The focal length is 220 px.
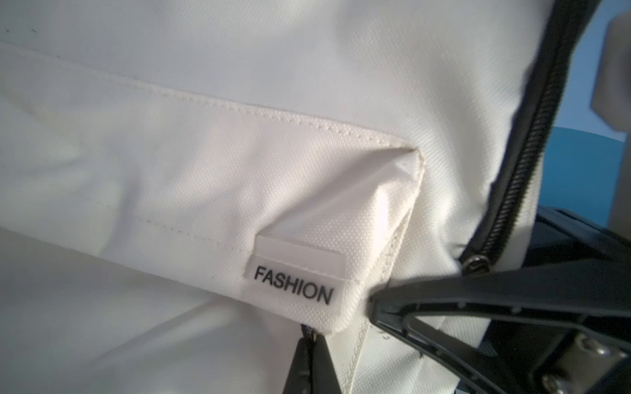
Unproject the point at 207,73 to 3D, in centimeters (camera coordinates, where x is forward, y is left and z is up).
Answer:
(8.9, 4.3, 4.5)

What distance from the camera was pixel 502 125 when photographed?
3.28 inches

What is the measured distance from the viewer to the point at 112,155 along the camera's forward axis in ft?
0.29

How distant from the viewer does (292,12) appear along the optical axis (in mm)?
87

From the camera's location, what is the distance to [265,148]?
0.09 m

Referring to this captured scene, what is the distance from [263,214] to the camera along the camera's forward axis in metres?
0.09

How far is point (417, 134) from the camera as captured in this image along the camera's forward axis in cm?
8.7

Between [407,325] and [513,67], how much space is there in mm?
97

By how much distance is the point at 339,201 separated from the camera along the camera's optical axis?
89 millimetres

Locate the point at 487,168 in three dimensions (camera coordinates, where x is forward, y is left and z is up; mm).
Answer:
(87, -66, 10)

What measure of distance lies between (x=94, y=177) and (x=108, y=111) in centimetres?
2.5

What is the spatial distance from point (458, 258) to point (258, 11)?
12.4cm

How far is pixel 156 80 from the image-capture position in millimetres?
89

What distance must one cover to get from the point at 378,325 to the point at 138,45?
14.5 centimetres

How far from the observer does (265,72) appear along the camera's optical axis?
0.09 metres

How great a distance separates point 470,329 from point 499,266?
0.03 metres

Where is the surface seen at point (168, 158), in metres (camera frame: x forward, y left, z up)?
(0.087, 0.057, 0.014)

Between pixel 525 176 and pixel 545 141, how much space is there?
12 millimetres
